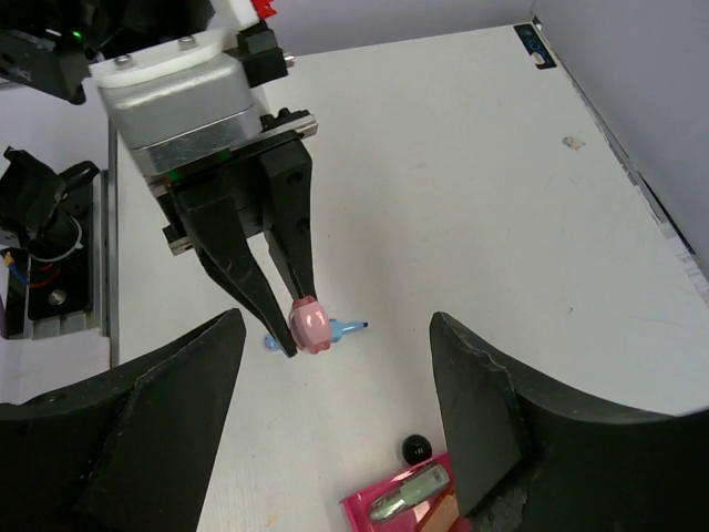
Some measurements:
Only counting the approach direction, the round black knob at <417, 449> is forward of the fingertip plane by 5.1 cm.
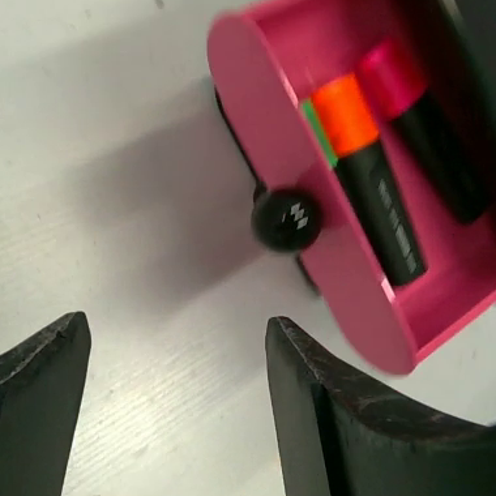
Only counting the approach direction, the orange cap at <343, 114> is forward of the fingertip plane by 12.6 cm.
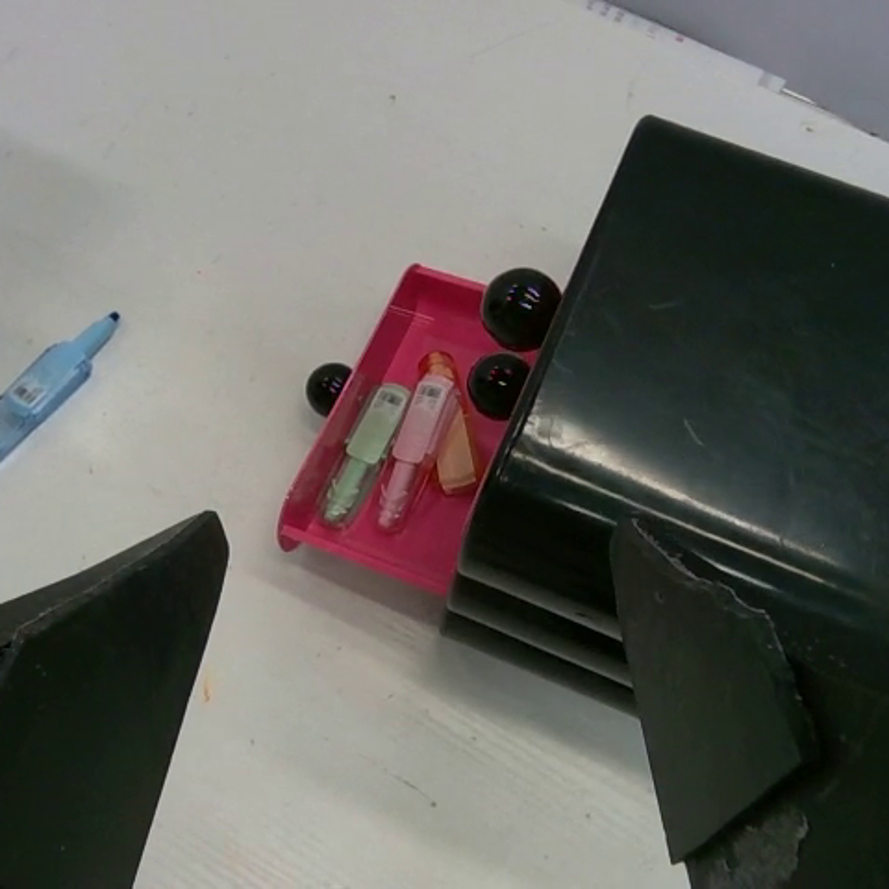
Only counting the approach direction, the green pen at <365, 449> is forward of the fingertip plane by 15.8 cm.
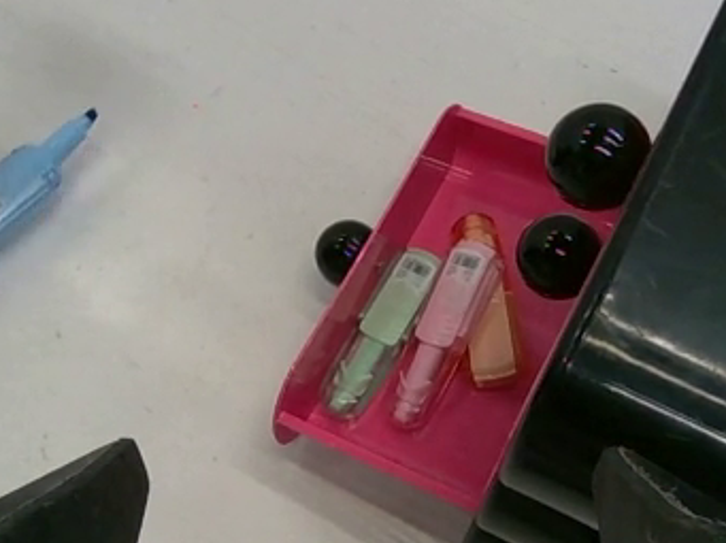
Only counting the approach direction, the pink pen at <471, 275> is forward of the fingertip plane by 17.2 cm.
